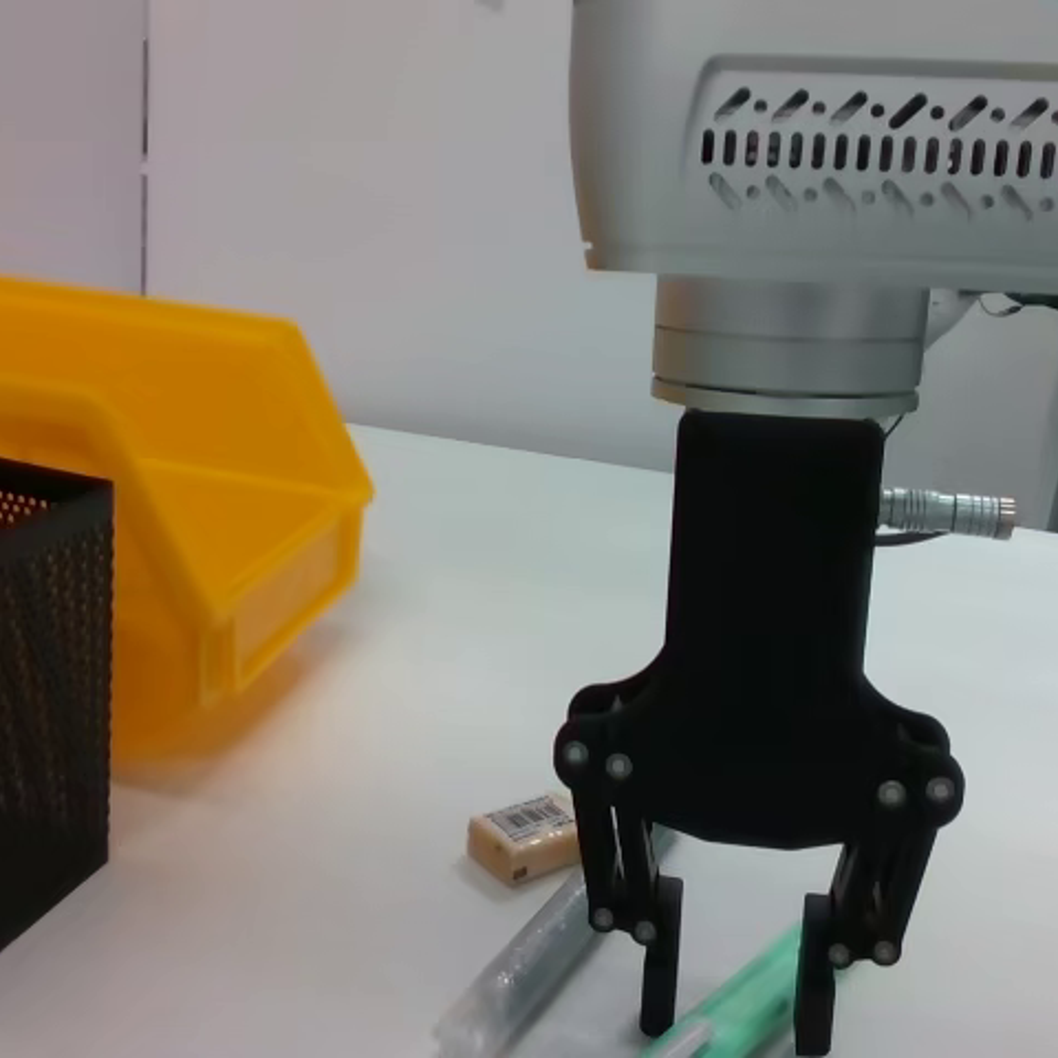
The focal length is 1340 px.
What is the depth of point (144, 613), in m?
0.39
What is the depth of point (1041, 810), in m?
0.46
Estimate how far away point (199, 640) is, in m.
0.39
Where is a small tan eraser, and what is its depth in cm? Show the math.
Location: (523, 836)
Edge pixels: (510, 804), (535, 877)
Apparent size = √((535 − 510)² + (877 − 804)²) = 77 px
Actual size ≈ 2.3 cm
Distance from the camera = focal length × actual size ÷ apparent size = 1340 × 2.3 ÷ 77 = 40.0 cm
